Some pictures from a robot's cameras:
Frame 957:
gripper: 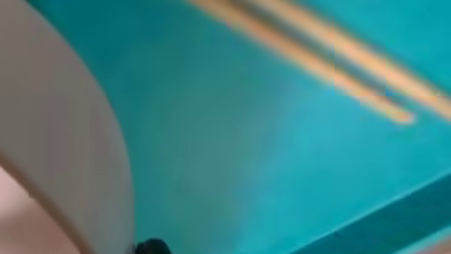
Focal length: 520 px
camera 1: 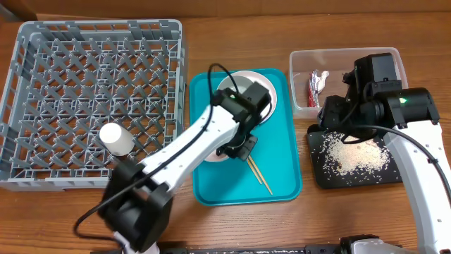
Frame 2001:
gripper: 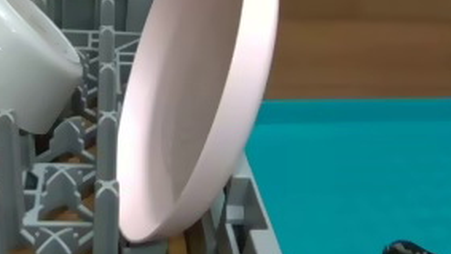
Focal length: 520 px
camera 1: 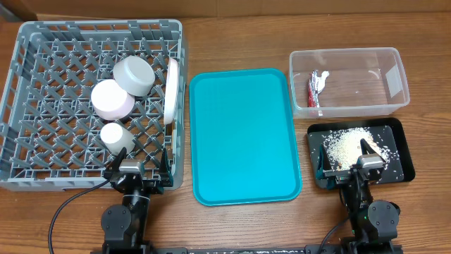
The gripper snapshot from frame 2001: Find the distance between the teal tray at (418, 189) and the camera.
40.2 centimetres

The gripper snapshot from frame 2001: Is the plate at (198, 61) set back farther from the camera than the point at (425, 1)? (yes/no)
no

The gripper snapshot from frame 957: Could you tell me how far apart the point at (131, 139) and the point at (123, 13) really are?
5.0 centimetres

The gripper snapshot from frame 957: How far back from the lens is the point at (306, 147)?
21.1 centimetres

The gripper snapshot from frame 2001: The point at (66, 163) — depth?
35.9 centimetres

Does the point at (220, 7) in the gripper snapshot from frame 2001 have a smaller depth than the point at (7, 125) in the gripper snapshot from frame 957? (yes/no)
no

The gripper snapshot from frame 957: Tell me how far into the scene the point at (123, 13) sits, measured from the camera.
17.1 centimetres

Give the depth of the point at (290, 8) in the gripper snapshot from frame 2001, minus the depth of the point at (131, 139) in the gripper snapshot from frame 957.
44.9 centimetres

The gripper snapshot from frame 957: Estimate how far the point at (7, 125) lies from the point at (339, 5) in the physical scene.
14.2 centimetres

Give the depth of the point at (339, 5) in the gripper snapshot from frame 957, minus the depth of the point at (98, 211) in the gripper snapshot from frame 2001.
-3.3 centimetres

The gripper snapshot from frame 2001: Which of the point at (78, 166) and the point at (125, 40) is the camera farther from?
the point at (125, 40)

